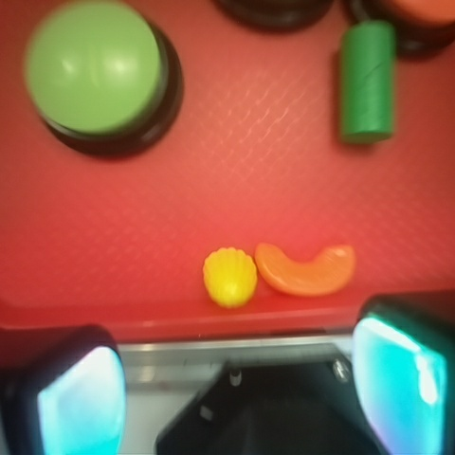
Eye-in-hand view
Q: How much jaw opening does the small yellow toy corn cob require (centimetres)? Use a full sentence.
A: Side to side, the width of the small yellow toy corn cob is about 2.9cm.
Q: Camera-to-small yellow toy corn cob range (centimetres)? Use a full sentence.
A: In camera coordinates, the small yellow toy corn cob has a depth of 16.2cm.
Q: Depth of the green cylinder from the viewer (centimetres)? Use a full sentence.
A: The distance between the camera and the green cylinder comes out to 16.5cm.
